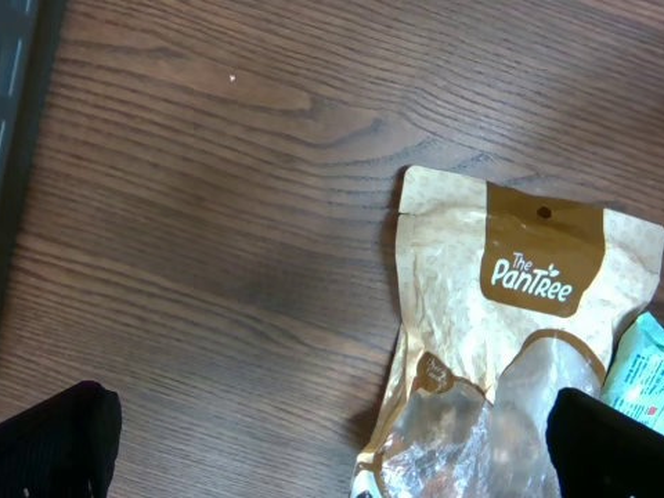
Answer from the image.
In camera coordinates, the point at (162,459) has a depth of 0.273 metres.
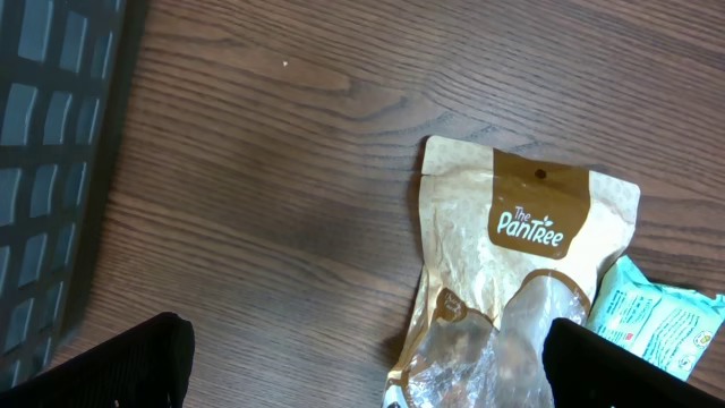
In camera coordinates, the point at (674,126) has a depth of 0.248 metres.
